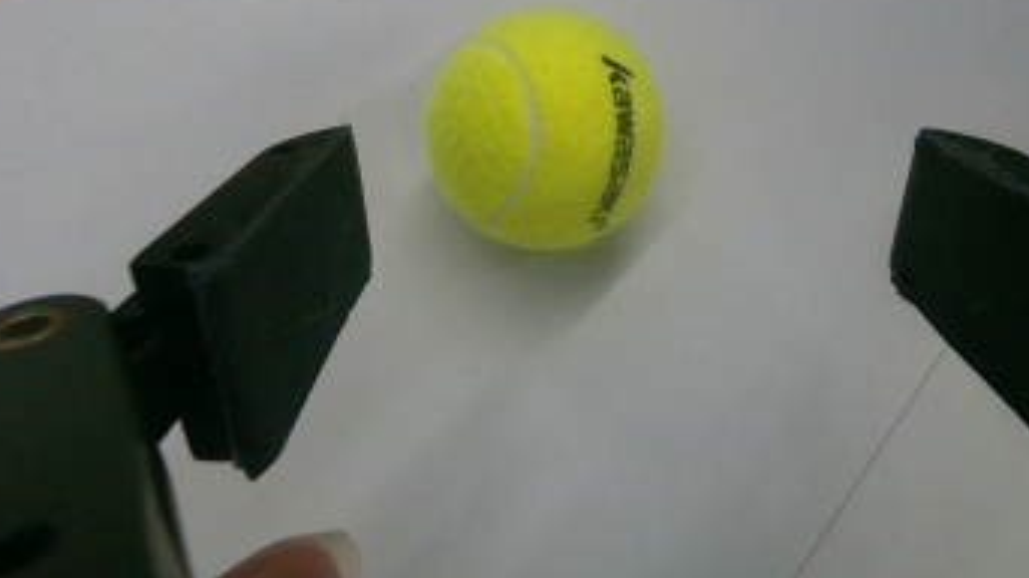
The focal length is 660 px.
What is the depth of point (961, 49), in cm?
28.5
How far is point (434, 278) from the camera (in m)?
0.194
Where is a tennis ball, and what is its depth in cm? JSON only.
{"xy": [543, 106], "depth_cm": 15.6}
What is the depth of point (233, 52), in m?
0.219
